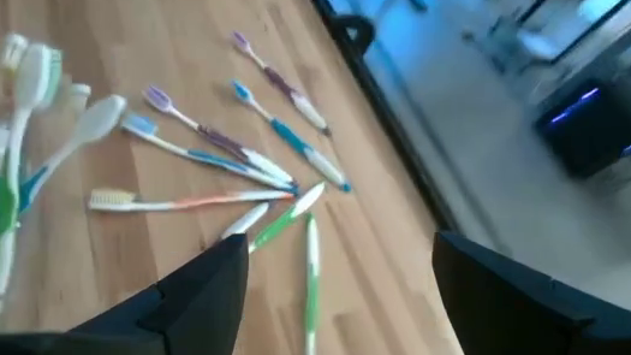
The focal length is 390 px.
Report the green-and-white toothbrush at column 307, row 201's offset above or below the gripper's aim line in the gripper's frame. 0.106 m down
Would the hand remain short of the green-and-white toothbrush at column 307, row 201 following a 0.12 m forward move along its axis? yes
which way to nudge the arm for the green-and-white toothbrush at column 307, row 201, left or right left
